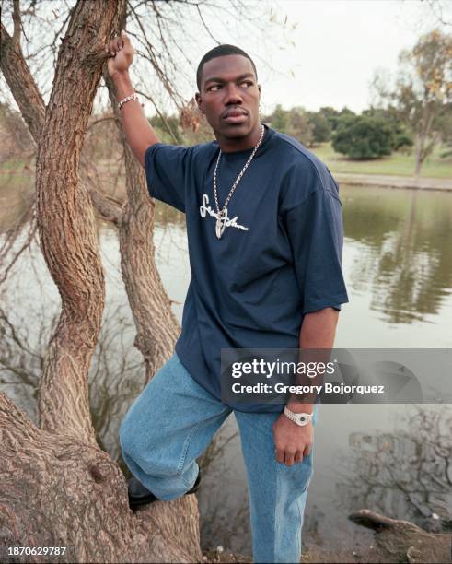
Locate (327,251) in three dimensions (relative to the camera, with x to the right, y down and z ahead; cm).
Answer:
(31, -9, 136)

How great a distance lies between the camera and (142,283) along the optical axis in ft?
13.1

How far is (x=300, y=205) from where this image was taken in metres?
1.37

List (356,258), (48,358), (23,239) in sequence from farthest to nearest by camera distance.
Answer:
(356,258) > (23,239) > (48,358)

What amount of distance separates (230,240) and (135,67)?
355 centimetres

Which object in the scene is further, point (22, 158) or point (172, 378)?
point (22, 158)

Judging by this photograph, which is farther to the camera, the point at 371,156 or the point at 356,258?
the point at 371,156

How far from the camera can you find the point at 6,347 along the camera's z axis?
5.60 meters

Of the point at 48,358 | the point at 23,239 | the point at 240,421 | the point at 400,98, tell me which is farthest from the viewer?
the point at 400,98

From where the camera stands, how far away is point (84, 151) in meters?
4.96

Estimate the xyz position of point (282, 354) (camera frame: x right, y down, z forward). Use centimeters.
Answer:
(19, 25, 154)

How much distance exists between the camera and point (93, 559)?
153 centimetres

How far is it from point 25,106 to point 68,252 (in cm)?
135

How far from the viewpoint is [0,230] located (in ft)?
17.9

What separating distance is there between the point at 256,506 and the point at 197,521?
37.7 inches

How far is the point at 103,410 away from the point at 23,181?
10.7 feet

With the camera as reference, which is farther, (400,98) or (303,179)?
(400,98)

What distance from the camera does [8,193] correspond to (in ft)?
21.3

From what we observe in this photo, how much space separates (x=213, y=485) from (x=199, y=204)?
2.81m

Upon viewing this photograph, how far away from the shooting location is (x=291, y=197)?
1383 mm

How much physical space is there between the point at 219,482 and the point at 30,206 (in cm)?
334

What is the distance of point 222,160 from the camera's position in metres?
1.63

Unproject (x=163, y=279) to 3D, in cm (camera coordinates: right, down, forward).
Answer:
(-110, -4, 792)
